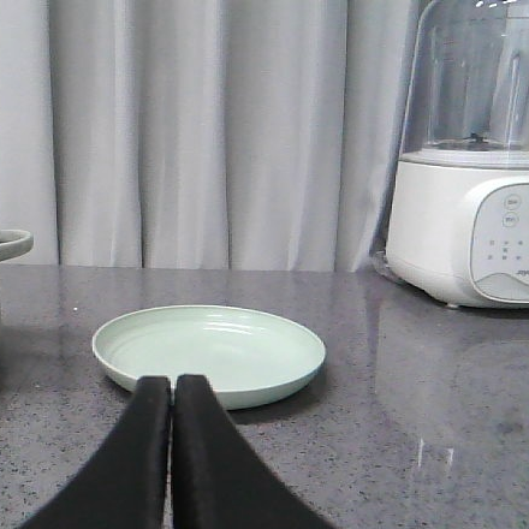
the green plate offset from the gripper tips along pointing direction = 0.40 m.
the green plate lateral side relative to the gripper = Right.
